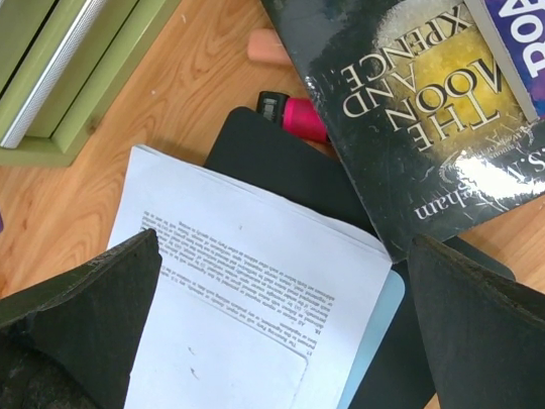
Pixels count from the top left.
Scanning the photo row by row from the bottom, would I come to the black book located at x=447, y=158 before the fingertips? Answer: No.
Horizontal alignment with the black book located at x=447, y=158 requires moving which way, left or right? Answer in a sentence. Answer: The lateral correction needed for the black book located at x=447, y=158 is to the right.
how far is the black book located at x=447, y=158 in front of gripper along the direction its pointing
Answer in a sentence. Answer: Projected onto the approach axis, the distance from the fingertips to the black book located at x=447, y=158 comes to 0.093 m.
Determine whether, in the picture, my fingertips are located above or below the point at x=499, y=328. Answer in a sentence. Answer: In the picture, the fingertips are above the point at x=499, y=328.
